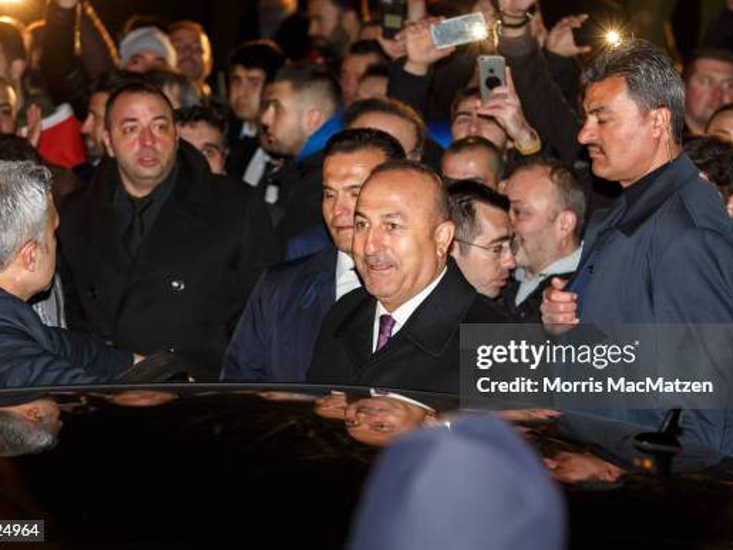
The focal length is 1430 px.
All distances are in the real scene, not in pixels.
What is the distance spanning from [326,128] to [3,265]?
3.41 meters

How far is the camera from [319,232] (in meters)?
6.45

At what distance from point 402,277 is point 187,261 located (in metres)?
2.08

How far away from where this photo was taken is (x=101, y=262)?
6.69 m

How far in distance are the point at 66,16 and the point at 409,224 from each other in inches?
215

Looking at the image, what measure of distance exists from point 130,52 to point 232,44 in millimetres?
5172

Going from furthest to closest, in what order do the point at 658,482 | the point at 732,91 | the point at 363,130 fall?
the point at 732,91
the point at 363,130
the point at 658,482

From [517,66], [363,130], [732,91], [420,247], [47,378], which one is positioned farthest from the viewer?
[732,91]

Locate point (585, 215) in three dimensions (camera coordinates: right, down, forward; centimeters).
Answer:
(106, -29, 690)

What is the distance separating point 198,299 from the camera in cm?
654

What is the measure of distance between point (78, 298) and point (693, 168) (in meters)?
2.95

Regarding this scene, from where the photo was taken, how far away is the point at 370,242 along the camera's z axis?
4.76 metres

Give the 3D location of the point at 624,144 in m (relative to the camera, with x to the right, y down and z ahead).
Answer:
(0.85, -0.43, 4.69)

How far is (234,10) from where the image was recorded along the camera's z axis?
15.7 meters

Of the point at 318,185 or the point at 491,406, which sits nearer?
the point at 491,406

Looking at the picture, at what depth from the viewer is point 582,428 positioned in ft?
9.81

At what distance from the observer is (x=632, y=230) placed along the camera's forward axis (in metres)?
4.47

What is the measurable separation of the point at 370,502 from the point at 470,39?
635 cm

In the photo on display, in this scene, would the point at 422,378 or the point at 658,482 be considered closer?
the point at 658,482

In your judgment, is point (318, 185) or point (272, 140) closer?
point (318, 185)

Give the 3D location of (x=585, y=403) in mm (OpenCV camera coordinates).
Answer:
(695, 408, 4517)

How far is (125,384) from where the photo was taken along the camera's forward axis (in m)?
3.29

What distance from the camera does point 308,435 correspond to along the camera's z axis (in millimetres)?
2714
